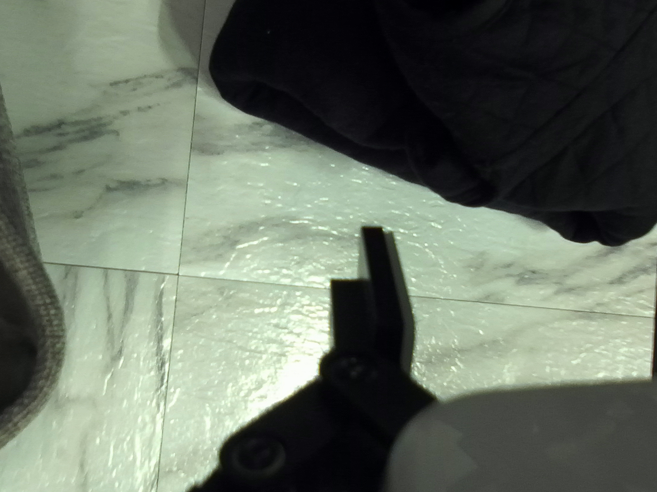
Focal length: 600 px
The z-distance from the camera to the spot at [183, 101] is 0.273 m.
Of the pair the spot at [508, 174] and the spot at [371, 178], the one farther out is the spot at [371, 178].
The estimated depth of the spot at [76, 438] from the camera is 0.250 m.
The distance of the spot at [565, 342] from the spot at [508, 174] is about 0.159 m.
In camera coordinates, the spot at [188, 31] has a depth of 0.274 m.
